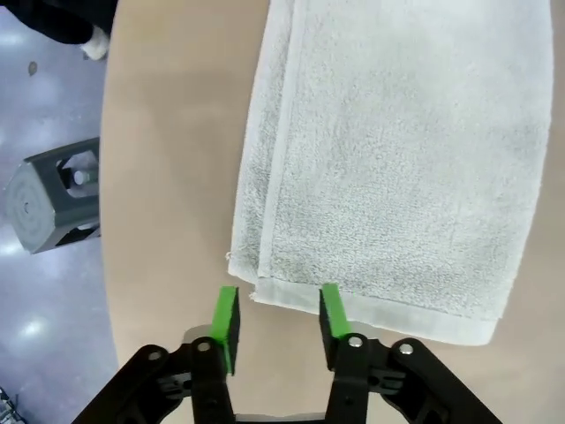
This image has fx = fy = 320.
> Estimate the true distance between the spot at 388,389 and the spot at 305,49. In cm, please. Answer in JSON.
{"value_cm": 17.1}
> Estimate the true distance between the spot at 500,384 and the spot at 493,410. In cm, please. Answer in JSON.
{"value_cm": 3.3}
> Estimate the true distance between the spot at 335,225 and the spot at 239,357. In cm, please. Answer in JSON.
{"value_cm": 12.0}
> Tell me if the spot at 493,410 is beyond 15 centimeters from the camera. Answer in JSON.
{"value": true}
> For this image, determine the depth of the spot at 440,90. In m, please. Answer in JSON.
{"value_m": 0.157}
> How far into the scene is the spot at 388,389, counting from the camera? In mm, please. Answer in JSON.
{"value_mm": 95}
